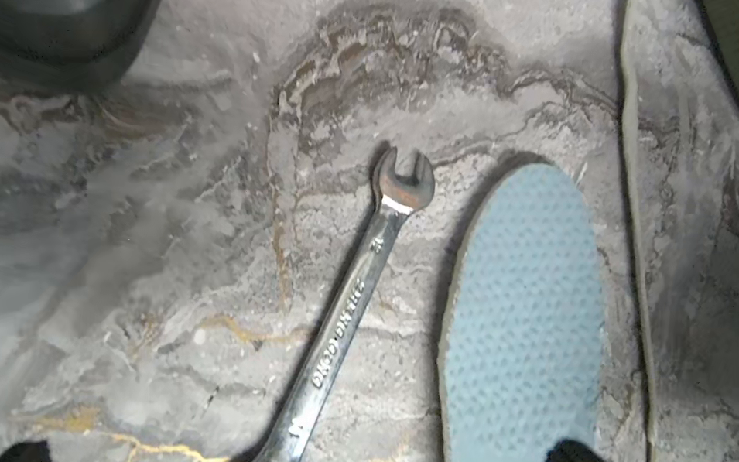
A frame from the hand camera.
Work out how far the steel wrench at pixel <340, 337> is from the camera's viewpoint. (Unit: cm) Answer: 19.9cm
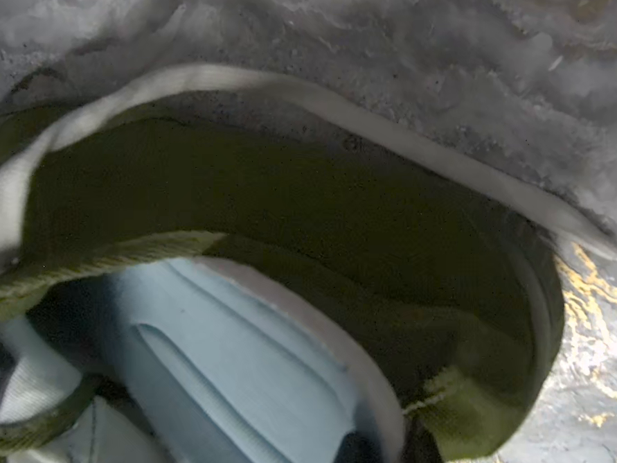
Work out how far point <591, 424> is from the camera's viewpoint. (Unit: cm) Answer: 15.0cm
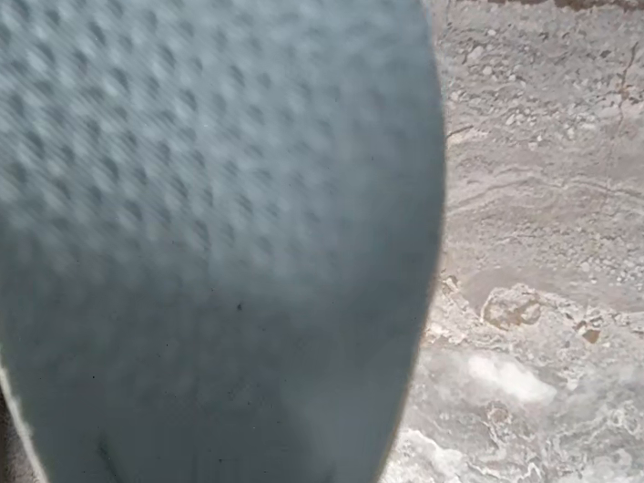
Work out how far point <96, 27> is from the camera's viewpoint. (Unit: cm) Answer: 6.8cm
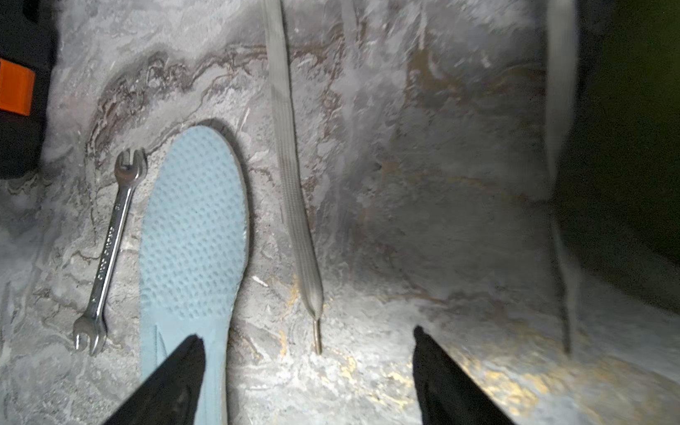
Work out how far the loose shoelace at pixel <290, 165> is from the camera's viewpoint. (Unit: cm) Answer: 16.0cm
